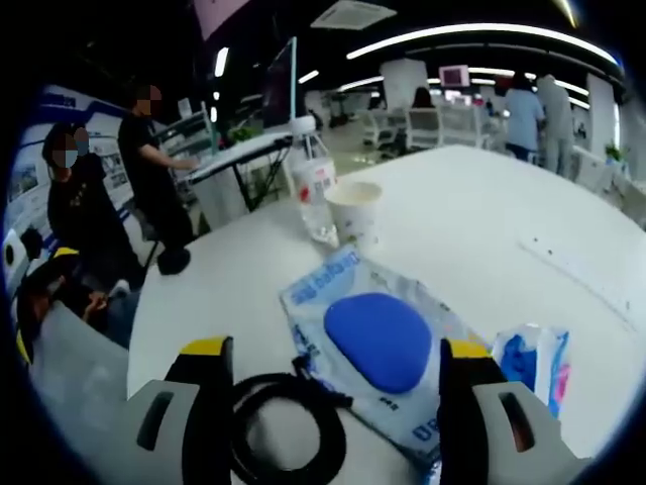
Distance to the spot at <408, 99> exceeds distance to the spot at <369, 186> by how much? Approximately 335.5 centimeters.
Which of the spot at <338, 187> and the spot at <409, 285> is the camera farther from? The spot at <338, 187>.
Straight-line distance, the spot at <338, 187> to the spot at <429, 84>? Approximately 498.7 centimeters.
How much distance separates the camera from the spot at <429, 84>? Approximately 327.4 centimeters.
